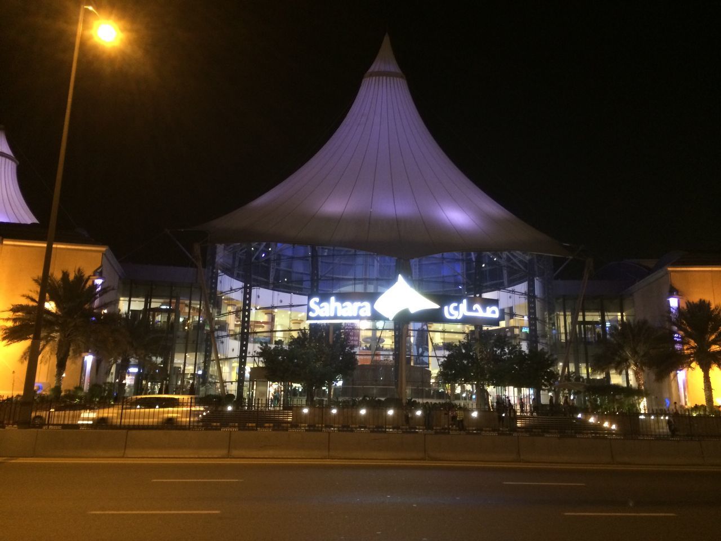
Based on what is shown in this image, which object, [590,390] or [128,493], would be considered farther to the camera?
[590,390]

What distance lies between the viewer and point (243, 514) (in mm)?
7672

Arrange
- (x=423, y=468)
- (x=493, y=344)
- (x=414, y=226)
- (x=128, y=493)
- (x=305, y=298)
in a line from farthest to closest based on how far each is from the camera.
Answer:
(x=305, y=298) → (x=493, y=344) → (x=414, y=226) → (x=423, y=468) → (x=128, y=493)

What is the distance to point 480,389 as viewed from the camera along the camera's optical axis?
3525 centimetres

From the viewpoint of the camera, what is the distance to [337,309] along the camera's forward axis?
3034cm

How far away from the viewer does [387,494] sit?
30.6ft

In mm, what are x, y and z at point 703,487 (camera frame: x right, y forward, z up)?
(6553, 11031, -4134)

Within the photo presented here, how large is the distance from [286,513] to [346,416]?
15.8 m

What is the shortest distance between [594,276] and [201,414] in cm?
5406

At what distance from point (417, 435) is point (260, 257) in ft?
110

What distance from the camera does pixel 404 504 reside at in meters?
8.57

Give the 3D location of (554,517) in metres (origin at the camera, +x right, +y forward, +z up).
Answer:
(2.66, 7.93, -3.39)

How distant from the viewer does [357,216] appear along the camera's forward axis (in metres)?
29.3

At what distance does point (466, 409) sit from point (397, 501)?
17558 mm

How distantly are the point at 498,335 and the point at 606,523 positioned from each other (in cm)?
2945

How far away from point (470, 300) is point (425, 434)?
53.4 ft

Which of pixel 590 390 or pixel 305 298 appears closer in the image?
pixel 590 390

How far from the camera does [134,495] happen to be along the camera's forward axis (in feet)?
29.0

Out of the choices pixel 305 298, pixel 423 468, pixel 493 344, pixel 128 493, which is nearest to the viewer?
pixel 128 493

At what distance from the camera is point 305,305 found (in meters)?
44.6

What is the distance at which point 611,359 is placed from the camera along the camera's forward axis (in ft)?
124

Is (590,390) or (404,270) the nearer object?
(404,270)

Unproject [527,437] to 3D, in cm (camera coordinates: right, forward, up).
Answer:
(419, 1449, -419)
